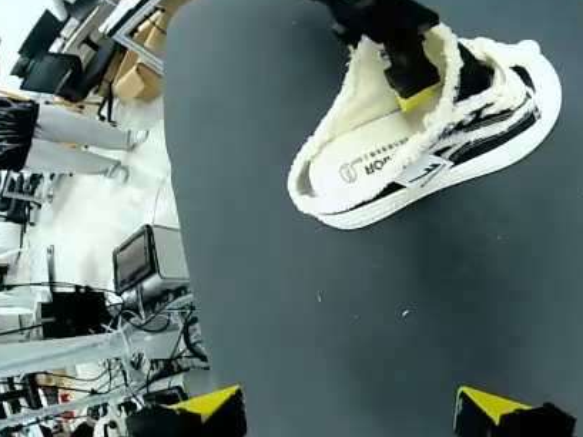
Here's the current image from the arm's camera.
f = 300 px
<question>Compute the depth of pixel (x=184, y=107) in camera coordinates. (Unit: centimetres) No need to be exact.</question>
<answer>41 centimetres.</answer>
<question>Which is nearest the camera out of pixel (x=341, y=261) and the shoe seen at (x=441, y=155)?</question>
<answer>The shoe seen at (x=441, y=155).</answer>
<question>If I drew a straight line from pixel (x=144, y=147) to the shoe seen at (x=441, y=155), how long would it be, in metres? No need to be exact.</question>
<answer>1.97 metres.</answer>
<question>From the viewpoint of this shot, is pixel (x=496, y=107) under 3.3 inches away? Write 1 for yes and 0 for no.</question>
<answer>0</answer>
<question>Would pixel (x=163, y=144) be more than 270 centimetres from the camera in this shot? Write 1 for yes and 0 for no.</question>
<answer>0</answer>
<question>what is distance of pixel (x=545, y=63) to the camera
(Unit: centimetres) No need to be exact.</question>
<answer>16 centimetres.</answer>
